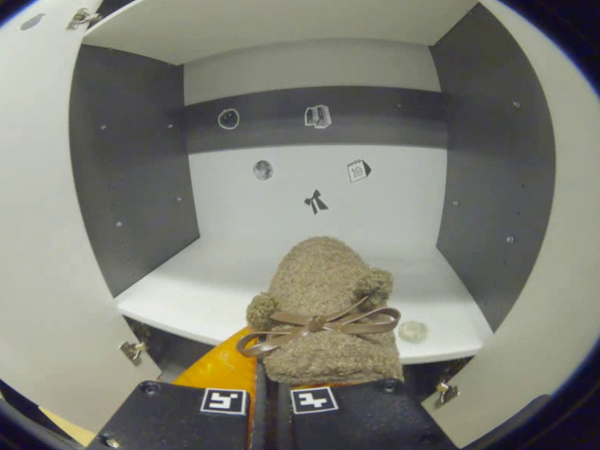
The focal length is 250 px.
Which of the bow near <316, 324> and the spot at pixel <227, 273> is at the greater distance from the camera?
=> Probably the spot at pixel <227, 273>.
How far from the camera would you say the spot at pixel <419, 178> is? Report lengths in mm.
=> Around 389 mm.
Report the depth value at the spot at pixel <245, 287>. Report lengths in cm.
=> Maybe 31.8 cm.
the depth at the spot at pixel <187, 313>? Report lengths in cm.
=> Roughly 25.7 cm.
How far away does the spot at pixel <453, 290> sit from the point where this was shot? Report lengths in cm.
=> About 28.4 cm from the camera.
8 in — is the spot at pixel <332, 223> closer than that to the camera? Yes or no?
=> no
